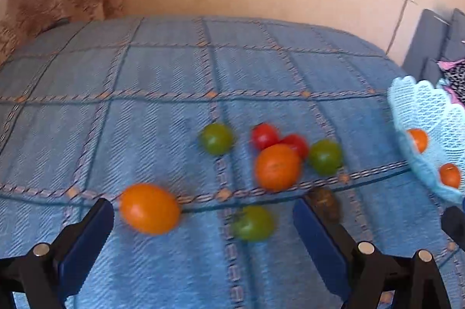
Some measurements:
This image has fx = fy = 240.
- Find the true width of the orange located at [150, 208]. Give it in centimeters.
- 4.4cm
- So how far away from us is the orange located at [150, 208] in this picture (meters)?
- 0.149m
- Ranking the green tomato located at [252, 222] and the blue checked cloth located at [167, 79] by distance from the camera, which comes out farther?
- the blue checked cloth
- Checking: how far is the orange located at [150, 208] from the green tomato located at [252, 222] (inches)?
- 2.7in
